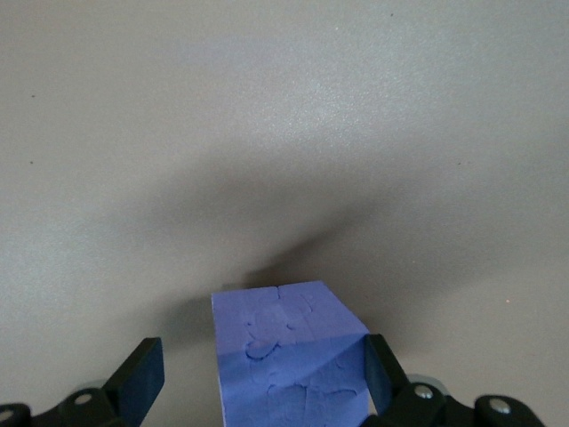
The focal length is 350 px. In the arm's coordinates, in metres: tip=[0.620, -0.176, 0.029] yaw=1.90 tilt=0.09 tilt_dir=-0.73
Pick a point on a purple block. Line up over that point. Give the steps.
Purple block: at (289, 342)
Where the gripper would land: (263, 340)
Offset right in the picture: about 0.013 m
Offset up in the picture: about 0.014 m
Picture right, in the arm's axes = (cos(yaw), sin(yaw)) = (cos(1.90), sin(1.90)) = (-0.323, 0.946)
Picture up, in the arm's axes = (-sin(yaw), cos(yaw)) = (-0.946, -0.323)
Move = offset right * picture right + offset up * picture up = 0.013 * (-0.323, 0.946) + 0.014 * (-0.946, -0.323) = (-0.017, 0.008) m
Goal = tip + move = (0.620, -0.176) + (-0.017, 0.008) = (0.603, -0.168) m
Distance to move = sqrt((-0.017)^2 + 0.008^2) = 0.019 m
Lined up before moving (within 0.02 m)? 0.019 < 0.02, so yes
